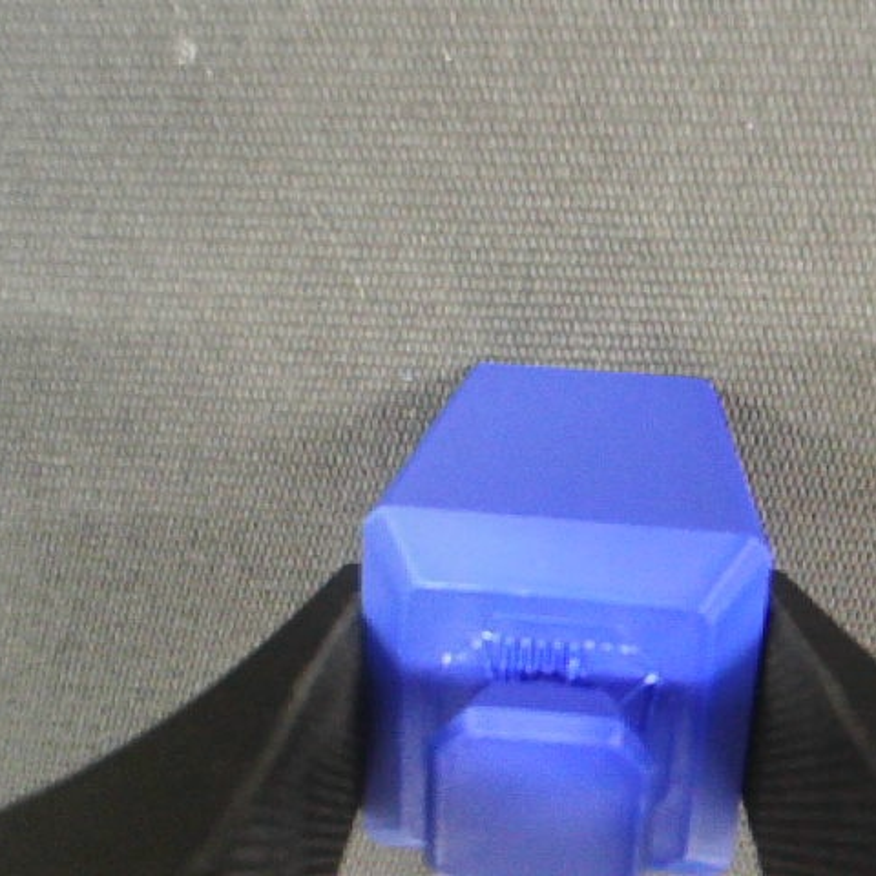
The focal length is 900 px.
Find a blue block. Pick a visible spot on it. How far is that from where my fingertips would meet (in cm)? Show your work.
Where the fingertips would meet: pixel (567, 634), depth ≈ 12.0 cm
Blue block: pixel (568, 561), depth ≈ 10.3 cm
Forward = object depth - fingertip depth = 10.3 - 12.0 = -1.7 cm
Right of the fingertips ≈ 0.0 cm
Down from the fingertips ≈ -1.3 cm
Distance = √(forward² + right² + down²) = √((-1.7)² + 0.0² + (-1.3)²) = 2.1 cm
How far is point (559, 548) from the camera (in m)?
0.103
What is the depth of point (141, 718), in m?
0.199
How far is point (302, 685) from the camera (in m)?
0.088
